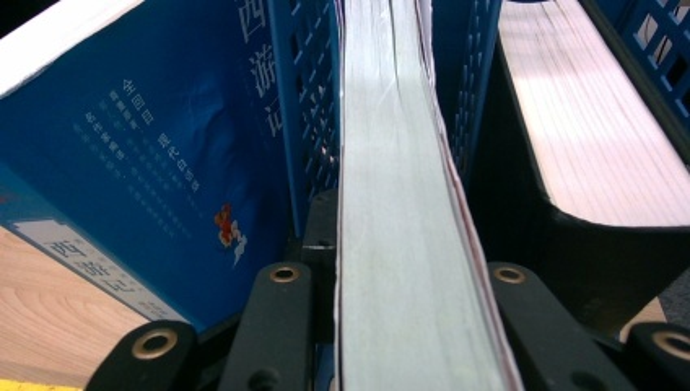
Please tell me the depth of the blue file rack at [305, 106] as seen from the camera. Measure in millimetres.
179 millimetres
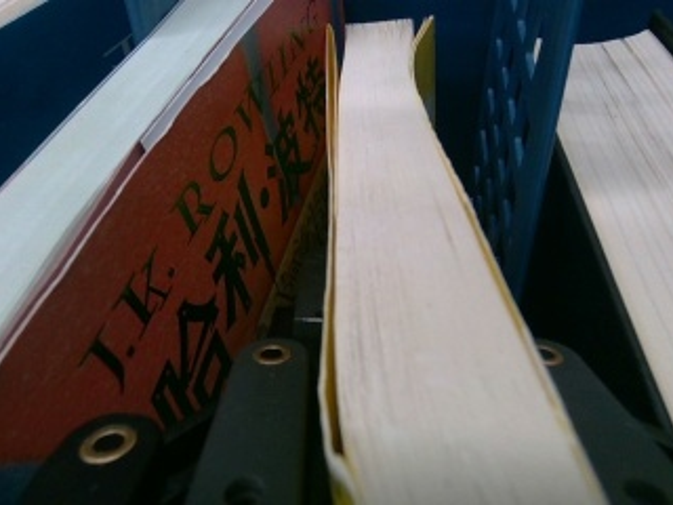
Please tell me the depth of the red-covered book at [179, 274] as seen from the camera. Measure in millimetres.
76 millimetres
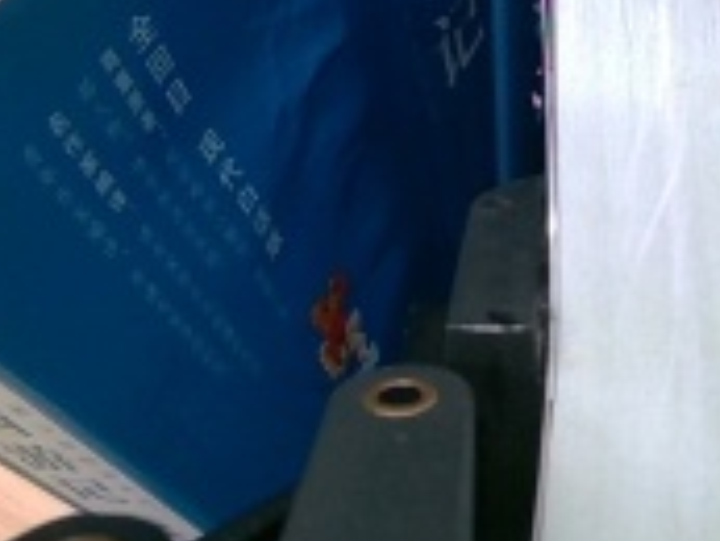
Please tell me the depth of the spot at [343, 147] as seen from the camera. Measure in millimetres.
190 millimetres
